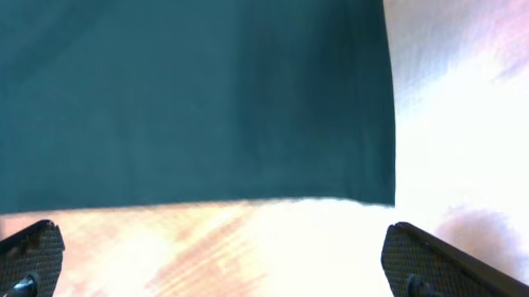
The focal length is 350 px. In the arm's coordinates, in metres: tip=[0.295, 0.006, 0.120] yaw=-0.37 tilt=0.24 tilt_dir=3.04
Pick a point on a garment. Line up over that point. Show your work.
Garment: at (138, 63)
Going straight down, the gripper lands at: (273, 71)
Gap right in the image ≈ -0.090 m
Gap up in the image ≈ -0.003 m
Image right, in the arm's axes = (cos(yaw), sin(yaw)) = (cos(-0.37), sin(-0.37)) = (0.932, -0.362)
Image up, in the arm's axes = (-sin(yaw), cos(yaw)) = (0.362, 0.932)
Move = gap right × image right + gap up × image up = -0.090 × (0.932, -0.362) + (-0.003) × (0.362, 0.932) = (-0.085, 0.030) m
Goal = tip + move = (0.295, 0.006) + (-0.085, 0.030) = (0.210, 0.036) m
Distance to move = √((-0.085)² + 0.030²) = 0.090 m
Lined up before moving (within 0.02 m)? 0.090 ≥ 0.02, so no
